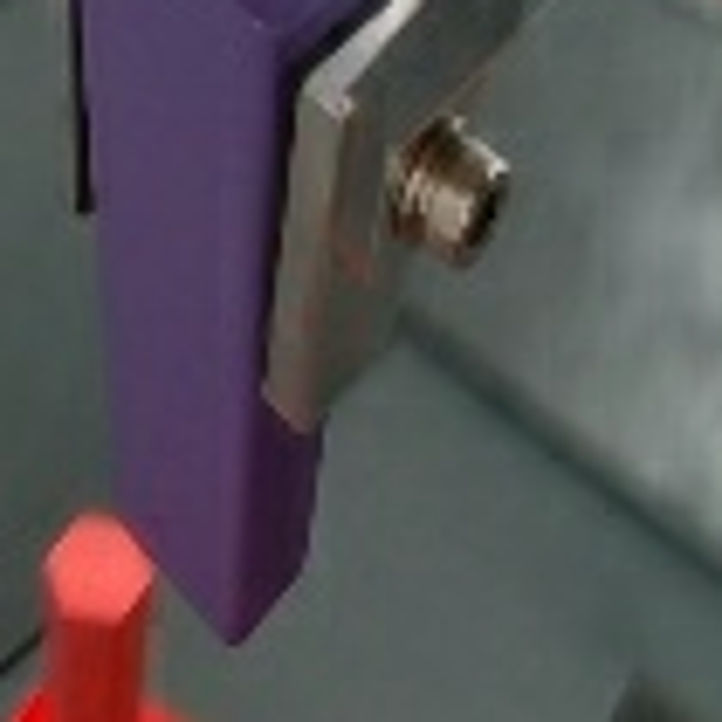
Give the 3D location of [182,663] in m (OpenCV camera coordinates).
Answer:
(-0.083, 0.106, 0.494)

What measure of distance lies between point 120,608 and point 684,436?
398mm

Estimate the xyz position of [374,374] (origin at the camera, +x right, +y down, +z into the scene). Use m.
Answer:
(0.006, 0.007, 0.656)

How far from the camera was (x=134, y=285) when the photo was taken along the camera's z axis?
0.148m

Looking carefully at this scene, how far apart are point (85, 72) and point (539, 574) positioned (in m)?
0.483

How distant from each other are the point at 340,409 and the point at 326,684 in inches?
6.07

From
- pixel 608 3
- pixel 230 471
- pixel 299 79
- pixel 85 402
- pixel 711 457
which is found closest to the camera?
pixel 299 79

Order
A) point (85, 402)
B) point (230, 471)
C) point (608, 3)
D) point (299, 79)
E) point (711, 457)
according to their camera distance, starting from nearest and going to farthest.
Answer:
point (299, 79), point (230, 471), point (85, 402), point (711, 457), point (608, 3)

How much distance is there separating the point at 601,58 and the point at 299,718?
0.357 meters

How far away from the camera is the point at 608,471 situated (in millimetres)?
636

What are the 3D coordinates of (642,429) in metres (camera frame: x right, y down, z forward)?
(0.152, 0.030, 0.633)

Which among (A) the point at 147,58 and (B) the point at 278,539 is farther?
(B) the point at 278,539

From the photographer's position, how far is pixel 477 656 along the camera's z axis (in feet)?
1.773

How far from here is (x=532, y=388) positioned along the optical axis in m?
0.654

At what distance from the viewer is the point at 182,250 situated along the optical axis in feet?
0.450

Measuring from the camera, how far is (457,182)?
0.114 m

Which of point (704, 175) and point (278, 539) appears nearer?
point (278, 539)

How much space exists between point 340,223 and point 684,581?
527mm

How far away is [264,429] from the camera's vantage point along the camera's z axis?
0.495ft

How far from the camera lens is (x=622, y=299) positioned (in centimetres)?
65.0

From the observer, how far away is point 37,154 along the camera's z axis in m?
0.499

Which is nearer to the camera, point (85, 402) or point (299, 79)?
point (299, 79)
